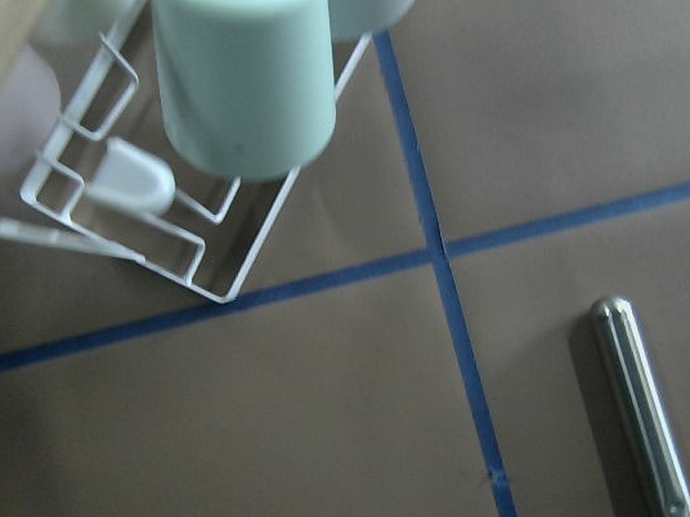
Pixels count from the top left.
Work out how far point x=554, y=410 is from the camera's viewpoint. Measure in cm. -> Approximately 33.6 cm.
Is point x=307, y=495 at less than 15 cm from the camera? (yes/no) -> No.
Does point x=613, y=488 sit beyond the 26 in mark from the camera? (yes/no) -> No.
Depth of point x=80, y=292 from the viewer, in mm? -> Around 350 mm.
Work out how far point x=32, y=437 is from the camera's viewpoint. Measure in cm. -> Somewhere near 34.4 cm.
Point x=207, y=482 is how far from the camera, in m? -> The depth is 0.340 m.
